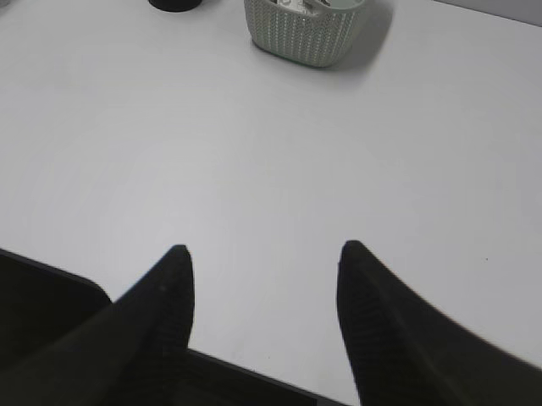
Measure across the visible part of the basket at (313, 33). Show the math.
Real span ≈ 12.9 cm
Opposite edges: (251, 33), (358, 33)
Span in the image = 358 - 251 = 107 px
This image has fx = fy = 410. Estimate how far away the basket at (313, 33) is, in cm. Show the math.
Distance = focal length * real span / span in the image = 410 * 12.9 / 107 = 49.4 cm
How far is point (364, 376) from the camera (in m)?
0.099
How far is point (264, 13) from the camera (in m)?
0.473
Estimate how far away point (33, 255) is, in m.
0.349
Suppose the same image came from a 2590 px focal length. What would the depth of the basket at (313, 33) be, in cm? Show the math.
Distance = focal length * real span / span in the image = 2590 * 12.9 / 107 = 312.3 cm
